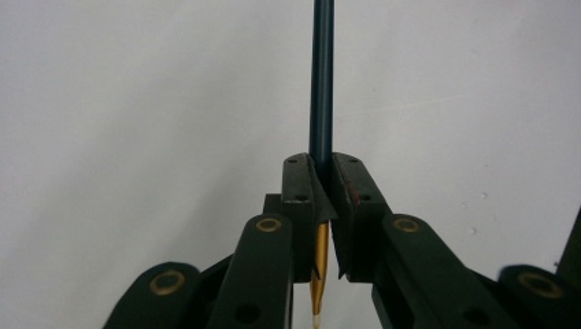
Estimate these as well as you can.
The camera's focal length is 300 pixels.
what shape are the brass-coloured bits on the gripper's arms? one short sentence they're small round rings.
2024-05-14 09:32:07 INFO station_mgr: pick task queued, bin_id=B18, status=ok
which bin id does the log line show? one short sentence the bin id is B18.
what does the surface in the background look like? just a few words plain pale grey surface
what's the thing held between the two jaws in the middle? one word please paintbrush
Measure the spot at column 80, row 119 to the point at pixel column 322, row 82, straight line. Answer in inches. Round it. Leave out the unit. 6
